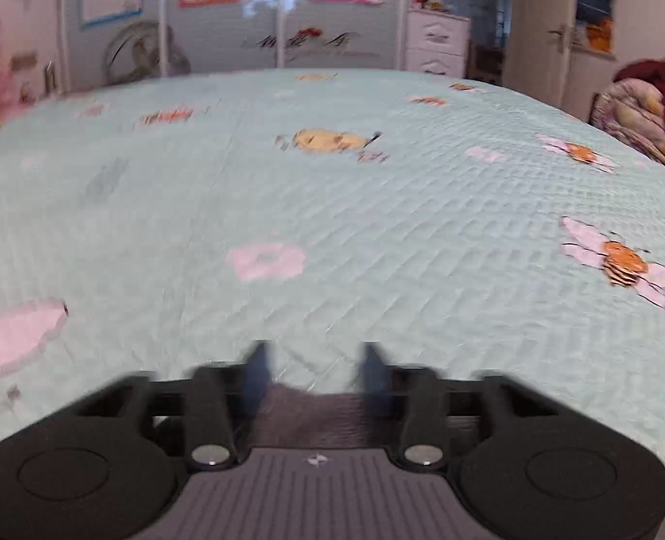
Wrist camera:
Compare the depth of the spot at <134, 52> and the spot at <50, 163>. Which is farther?

spot at <134, 52>

Do you think the spot at <107, 125> or the spot at <449, 319> is closer to the camera?

spot at <449, 319>

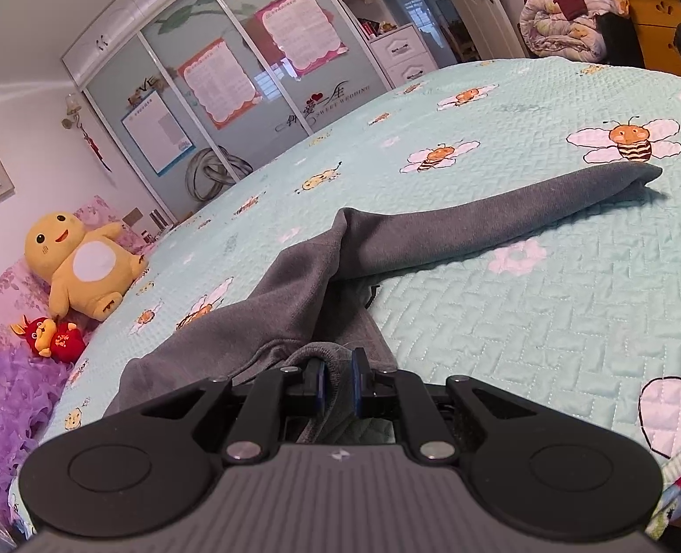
Compare the depth of the spot at <162, 357> and the spot at <466, 367>. Which is farther?

spot at <162, 357>

Do you think the spot at <275, 289> or the spot at <455, 314> is closer to the camera?

spot at <455, 314>

